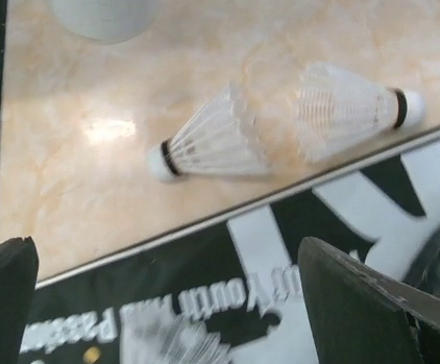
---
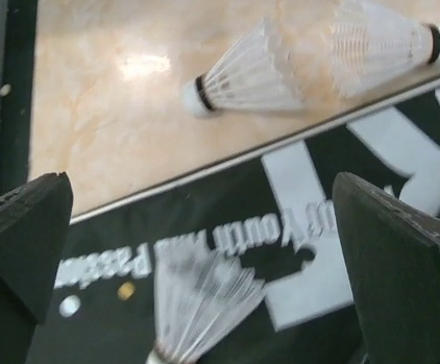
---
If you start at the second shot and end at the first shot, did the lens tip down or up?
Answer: up
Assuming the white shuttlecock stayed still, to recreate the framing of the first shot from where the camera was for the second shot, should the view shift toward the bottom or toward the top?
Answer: toward the top
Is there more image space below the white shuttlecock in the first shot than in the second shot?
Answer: no
